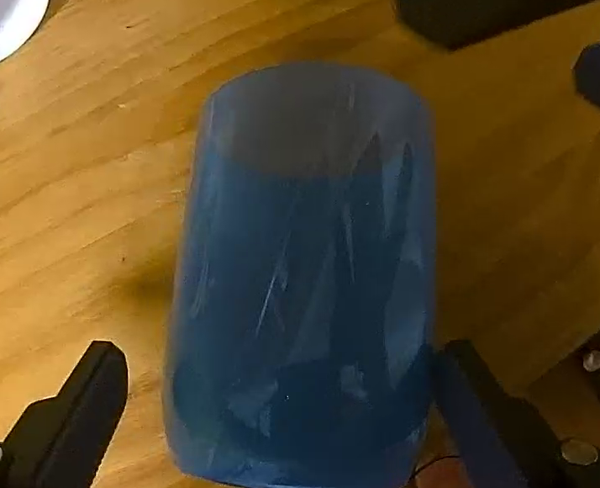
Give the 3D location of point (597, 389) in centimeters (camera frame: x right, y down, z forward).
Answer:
(52.3, 26.1, 77.6)

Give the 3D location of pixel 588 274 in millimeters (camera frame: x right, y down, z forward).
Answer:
(102, 12, 162)

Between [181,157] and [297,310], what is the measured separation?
105 mm

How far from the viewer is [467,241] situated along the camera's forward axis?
0.17 m

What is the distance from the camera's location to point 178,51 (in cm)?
20.7

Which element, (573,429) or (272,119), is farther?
(573,429)

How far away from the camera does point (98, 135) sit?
0.19 m

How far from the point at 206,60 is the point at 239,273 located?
5.12 inches

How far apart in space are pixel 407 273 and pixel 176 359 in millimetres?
54

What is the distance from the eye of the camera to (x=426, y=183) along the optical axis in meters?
0.12

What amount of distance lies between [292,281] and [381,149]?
0.04 metres

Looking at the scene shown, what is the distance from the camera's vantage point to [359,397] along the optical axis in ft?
0.33

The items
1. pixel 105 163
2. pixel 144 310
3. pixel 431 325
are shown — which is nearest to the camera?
pixel 431 325

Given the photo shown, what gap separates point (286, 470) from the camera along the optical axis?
0.309 feet

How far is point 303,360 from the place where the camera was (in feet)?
0.33

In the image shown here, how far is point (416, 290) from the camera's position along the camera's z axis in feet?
0.37

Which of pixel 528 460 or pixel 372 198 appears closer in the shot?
pixel 528 460

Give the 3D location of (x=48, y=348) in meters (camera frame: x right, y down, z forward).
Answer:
(-0.086, 0.037, 0.161)

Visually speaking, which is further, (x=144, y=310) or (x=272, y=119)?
(x=144, y=310)

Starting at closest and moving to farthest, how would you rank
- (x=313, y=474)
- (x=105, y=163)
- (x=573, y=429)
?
1. (x=313, y=474)
2. (x=105, y=163)
3. (x=573, y=429)

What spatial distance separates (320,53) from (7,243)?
0.15 metres

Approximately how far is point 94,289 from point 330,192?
0.331 feet

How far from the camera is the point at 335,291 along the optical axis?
104 mm
